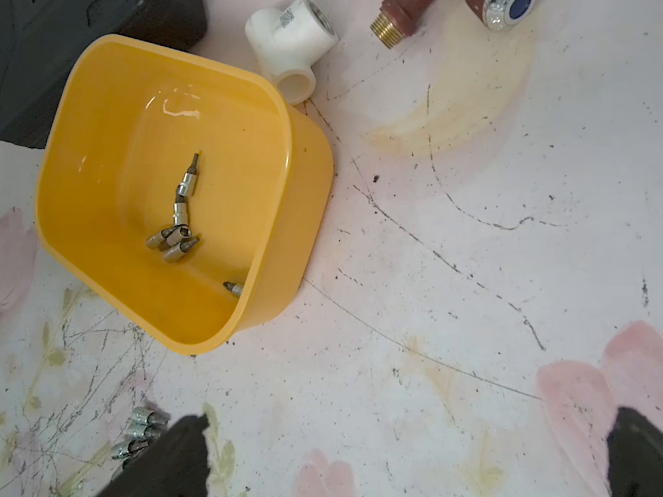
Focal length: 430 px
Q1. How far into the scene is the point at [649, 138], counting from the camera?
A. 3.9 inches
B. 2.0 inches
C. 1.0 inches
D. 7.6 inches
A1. D

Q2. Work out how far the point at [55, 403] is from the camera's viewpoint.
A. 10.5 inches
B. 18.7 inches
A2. B

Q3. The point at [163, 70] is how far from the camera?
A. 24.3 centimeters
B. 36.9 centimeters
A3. B

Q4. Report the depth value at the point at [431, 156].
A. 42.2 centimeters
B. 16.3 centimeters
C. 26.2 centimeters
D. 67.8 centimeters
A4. C

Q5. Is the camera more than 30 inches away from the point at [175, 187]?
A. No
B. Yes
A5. A

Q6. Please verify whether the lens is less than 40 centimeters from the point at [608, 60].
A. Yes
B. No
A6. A

